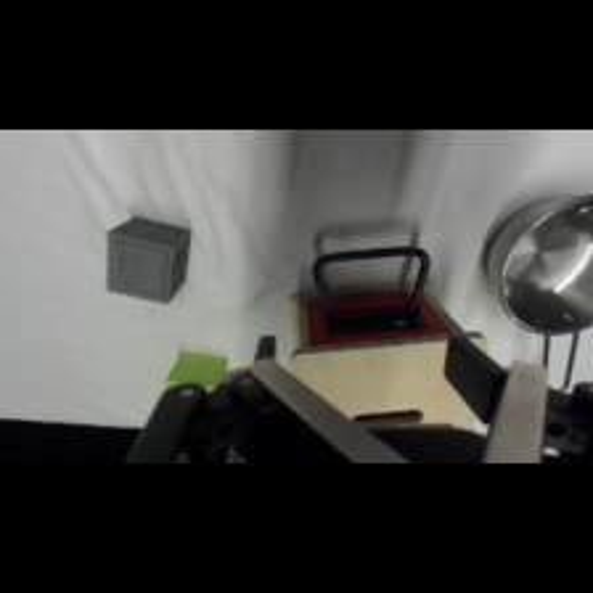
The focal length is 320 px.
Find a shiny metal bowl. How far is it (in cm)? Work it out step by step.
Position in the image: (541, 263)
Edge pixels: (540, 202), (540, 332)
Size in the image = 332 - 202 = 130 px
Actual size ≈ 12.7 cm
Distance = focal length × actual size / size in the image = 320 × 12.7 / 130 = 31.3 cm
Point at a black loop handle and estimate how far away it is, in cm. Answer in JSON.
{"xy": [393, 252], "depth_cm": 28.5}
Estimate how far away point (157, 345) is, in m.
0.376
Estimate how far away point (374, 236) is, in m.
0.324
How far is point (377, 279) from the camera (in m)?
0.345
